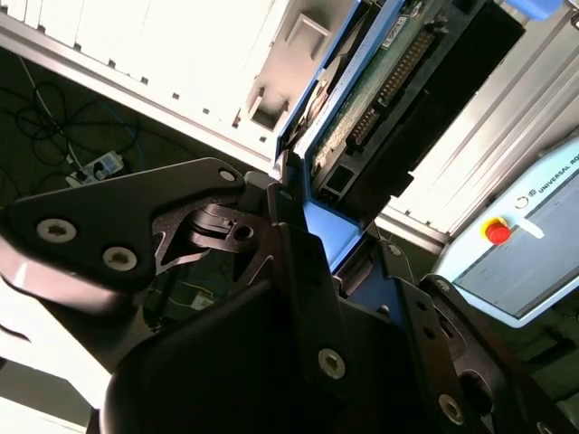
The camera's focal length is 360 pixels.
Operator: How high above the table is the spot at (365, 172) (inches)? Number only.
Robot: 13.2
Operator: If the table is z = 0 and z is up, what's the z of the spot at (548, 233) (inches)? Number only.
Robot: 1.3
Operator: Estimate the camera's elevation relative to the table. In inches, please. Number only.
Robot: 17.9
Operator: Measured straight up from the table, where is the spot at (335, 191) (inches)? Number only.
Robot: 13.1
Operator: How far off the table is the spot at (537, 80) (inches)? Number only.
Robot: 0.0
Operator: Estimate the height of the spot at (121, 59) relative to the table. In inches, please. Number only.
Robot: 0.0
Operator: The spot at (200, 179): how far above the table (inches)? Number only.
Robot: 14.2
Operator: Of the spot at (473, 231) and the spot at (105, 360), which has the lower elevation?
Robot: spot at (473, 231)
